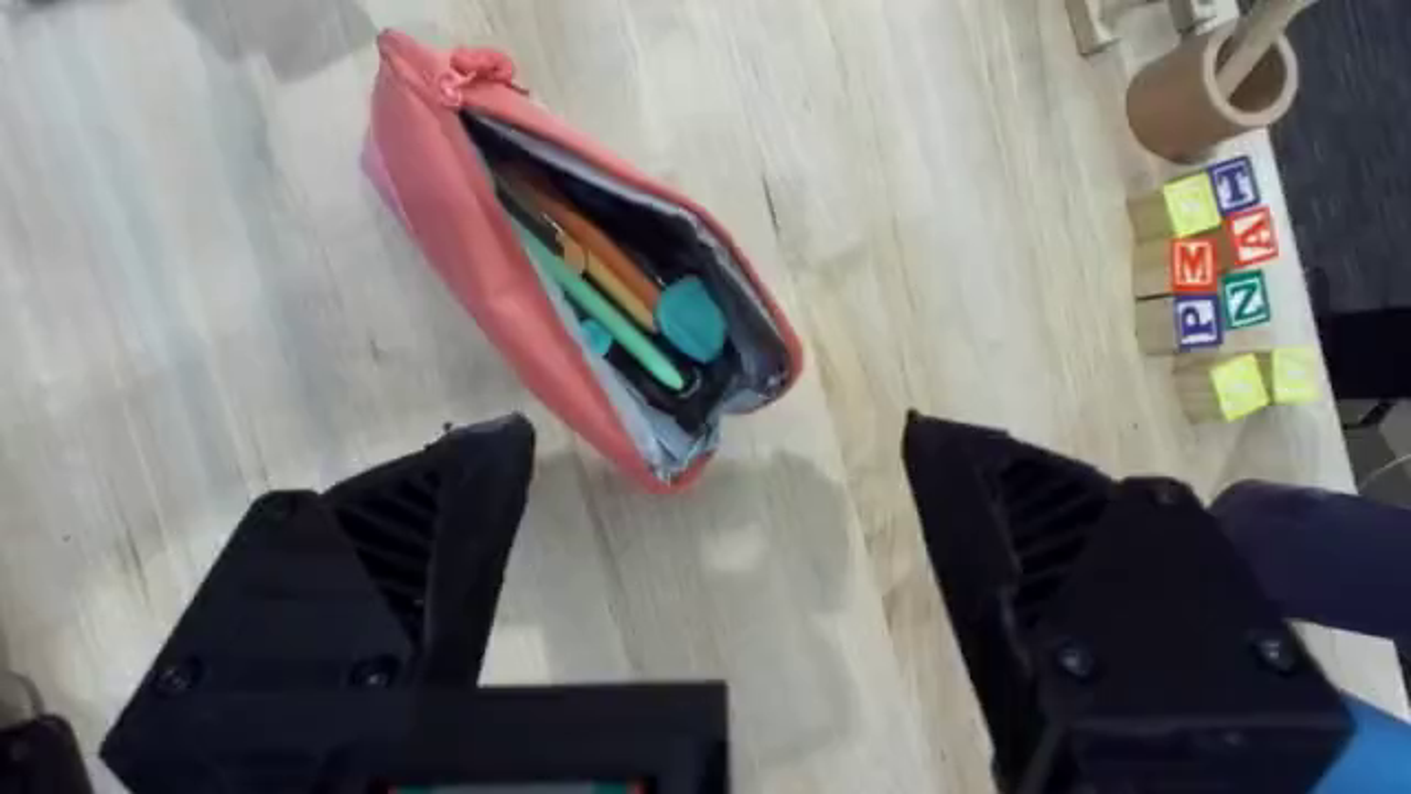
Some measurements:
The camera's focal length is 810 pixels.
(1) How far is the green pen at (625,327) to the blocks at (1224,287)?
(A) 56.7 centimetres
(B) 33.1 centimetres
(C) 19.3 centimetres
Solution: (B)
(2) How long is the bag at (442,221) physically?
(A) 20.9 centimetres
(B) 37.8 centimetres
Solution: (A)
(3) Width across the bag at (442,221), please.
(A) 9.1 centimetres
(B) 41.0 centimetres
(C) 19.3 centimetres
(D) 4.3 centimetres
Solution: (A)
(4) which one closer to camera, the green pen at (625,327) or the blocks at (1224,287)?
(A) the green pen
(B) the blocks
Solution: (A)
